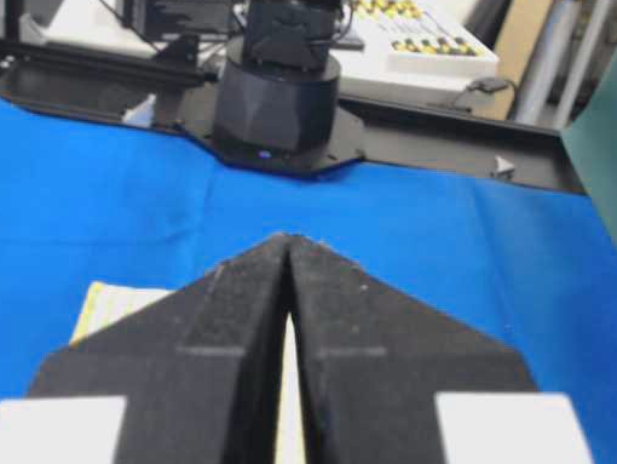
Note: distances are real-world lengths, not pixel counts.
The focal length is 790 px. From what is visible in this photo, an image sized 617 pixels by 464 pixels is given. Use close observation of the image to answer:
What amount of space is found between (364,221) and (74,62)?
18.85 inches

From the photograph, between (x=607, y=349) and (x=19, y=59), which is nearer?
(x=607, y=349)

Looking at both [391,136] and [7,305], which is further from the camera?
[391,136]

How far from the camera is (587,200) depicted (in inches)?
35.80

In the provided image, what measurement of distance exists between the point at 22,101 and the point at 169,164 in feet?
0.669

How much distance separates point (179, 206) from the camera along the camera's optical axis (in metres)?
0.740

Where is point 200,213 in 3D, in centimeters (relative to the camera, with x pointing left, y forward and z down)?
(10.1, 73.6, -1.7)

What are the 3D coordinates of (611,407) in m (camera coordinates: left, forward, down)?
(-0.228, 0.596, 0.132)

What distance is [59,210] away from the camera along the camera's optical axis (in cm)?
69.8

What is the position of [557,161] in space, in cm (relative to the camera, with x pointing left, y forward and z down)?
(-31.8, 101.2, -9.0)

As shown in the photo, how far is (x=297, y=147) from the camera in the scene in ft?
2.797

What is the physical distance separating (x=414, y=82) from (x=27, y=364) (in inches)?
32.57

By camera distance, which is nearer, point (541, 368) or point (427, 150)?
point (541, 368)

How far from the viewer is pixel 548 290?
72.9 centimetres

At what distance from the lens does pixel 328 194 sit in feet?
2.662

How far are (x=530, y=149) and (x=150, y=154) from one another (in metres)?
0.501

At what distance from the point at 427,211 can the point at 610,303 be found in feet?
0.651

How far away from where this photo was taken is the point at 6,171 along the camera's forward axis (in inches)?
29.13

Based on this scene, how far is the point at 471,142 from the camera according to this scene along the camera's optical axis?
1020mm

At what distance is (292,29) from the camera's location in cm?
79.2

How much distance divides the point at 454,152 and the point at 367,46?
0.334 m
